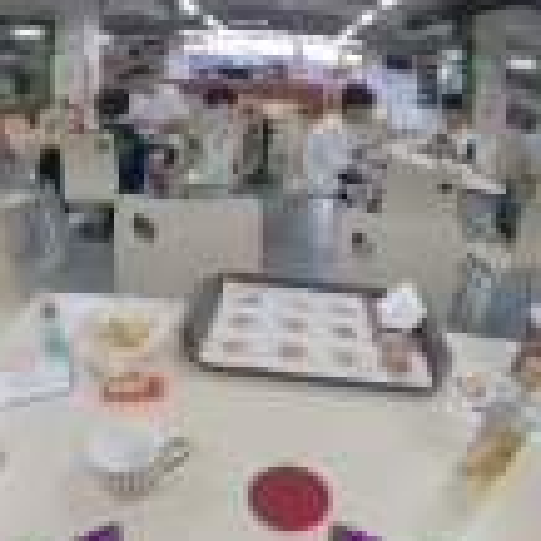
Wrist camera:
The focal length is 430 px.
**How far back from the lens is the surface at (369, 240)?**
39.5 inches

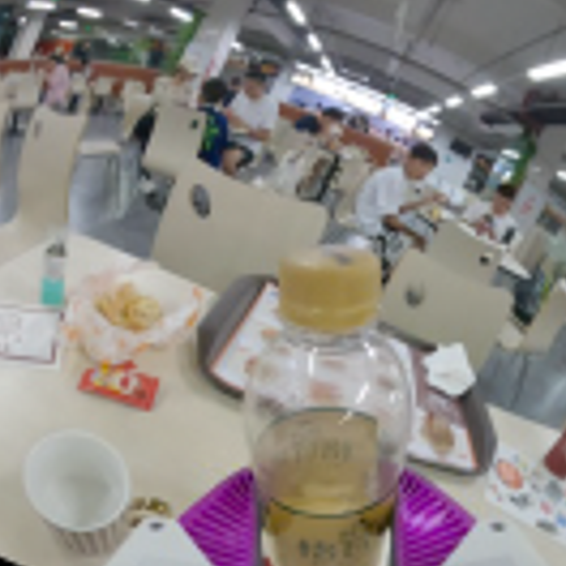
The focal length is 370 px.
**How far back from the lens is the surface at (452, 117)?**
259.1 inches

